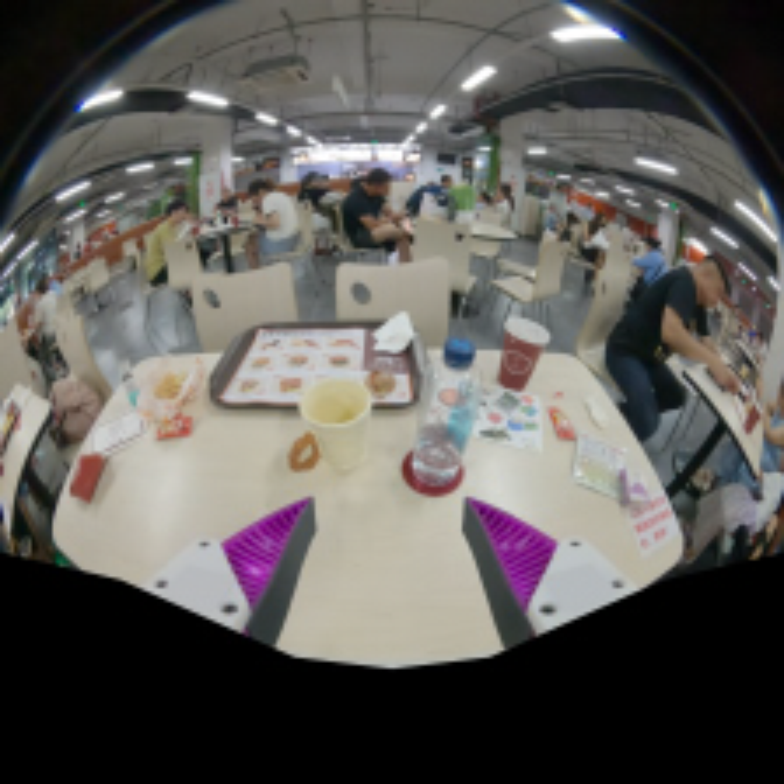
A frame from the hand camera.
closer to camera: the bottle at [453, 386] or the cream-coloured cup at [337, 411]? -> bottle
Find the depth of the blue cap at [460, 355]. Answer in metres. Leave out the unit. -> 0.292
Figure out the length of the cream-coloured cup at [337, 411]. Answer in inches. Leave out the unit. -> 4.7
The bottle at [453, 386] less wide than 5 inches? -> Yes
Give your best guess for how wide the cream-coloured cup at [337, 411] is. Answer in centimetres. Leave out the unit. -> 6.7
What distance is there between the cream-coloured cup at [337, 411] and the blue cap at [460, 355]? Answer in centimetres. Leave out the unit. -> 21.2
